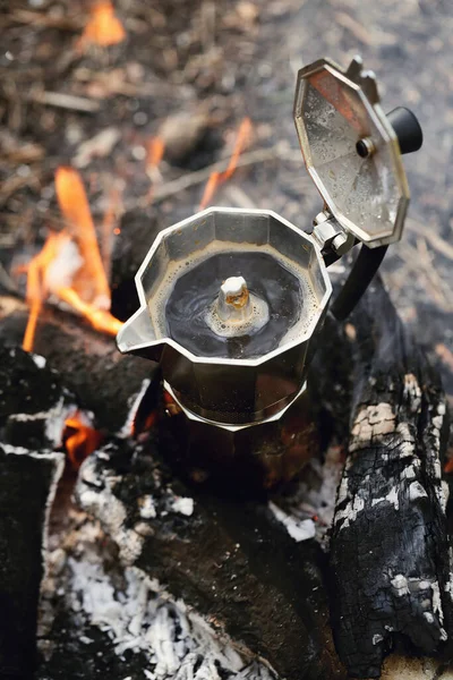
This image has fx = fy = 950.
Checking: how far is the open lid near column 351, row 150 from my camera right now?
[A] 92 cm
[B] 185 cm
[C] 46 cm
[C] 46 cm
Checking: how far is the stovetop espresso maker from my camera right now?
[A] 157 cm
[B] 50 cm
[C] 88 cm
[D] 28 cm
[B] 50 cm
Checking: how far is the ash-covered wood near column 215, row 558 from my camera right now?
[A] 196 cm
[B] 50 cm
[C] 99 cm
[B] 50 cm
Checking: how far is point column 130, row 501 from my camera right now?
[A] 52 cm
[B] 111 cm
[A] 52 cm
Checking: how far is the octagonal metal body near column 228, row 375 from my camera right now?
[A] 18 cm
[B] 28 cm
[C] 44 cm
[C] 44 cm
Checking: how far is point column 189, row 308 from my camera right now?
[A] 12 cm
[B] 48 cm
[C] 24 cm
[B] 48 cm
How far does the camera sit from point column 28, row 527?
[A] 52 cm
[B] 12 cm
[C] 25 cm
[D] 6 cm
[A] 52 cm
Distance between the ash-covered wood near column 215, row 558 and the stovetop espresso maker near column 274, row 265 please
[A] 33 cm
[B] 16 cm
[B] 16 cm
